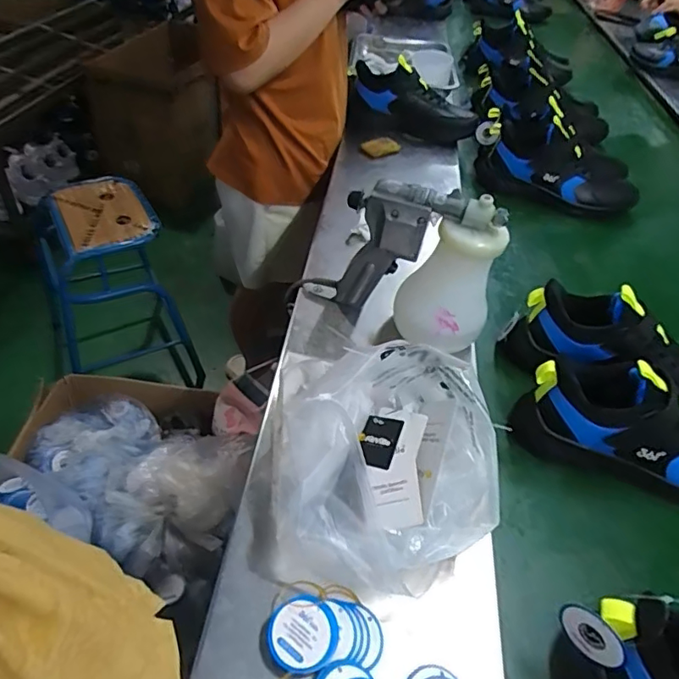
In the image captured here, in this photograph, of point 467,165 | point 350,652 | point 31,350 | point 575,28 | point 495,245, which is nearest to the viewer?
point 350,652

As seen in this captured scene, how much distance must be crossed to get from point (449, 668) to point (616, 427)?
0.280 meters

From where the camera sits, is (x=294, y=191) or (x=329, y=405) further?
(x=294, y=191)

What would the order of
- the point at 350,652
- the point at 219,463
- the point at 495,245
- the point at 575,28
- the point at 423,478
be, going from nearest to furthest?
1. the point at 350,652
2. the point at 423,478
3. the point at 495,245
4. the point at 219,463
5. the point at 575,28

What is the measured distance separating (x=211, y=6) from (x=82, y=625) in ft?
2.506

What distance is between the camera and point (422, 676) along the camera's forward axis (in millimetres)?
428

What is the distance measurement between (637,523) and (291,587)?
35.7cm

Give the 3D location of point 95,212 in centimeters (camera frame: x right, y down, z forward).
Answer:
(-56.8, -29.6, 115.3)

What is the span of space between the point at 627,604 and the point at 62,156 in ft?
6.288

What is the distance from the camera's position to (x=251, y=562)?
18.58 inches

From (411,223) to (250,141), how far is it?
0.471 m

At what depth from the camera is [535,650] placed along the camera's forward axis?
0.487m

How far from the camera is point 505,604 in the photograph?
0.505 meters

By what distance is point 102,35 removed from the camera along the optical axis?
175.0 cm

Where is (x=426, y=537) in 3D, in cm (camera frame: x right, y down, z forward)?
(6.9, 16.0, 44.8)

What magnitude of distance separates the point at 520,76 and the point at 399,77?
28.1 centimetres

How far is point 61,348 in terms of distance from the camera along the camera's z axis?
146.4 cm

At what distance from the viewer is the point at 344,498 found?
1.493 feet

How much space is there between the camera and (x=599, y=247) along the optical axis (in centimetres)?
93.7

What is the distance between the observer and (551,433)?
0.596 meters

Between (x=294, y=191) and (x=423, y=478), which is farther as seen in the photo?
(x=294, y=191)

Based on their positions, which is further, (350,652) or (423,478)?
(423,478)

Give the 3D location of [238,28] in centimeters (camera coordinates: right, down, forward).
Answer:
(-15.0, -46.1, 73.2)
